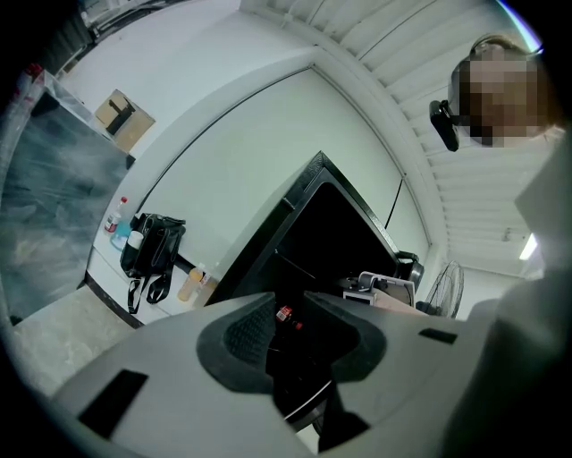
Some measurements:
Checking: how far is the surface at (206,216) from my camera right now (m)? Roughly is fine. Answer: 0.70 m
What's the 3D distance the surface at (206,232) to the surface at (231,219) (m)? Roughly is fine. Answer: 0.17 m
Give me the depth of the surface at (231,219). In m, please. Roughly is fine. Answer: 0.75 m
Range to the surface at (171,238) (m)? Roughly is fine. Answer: 0.51 m
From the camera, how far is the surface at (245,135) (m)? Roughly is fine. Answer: 0.77 m
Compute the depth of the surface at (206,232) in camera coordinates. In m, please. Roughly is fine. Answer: 0.70 m
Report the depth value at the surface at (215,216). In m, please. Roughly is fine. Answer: 0.72 m
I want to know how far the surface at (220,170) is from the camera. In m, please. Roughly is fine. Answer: 0.72 m
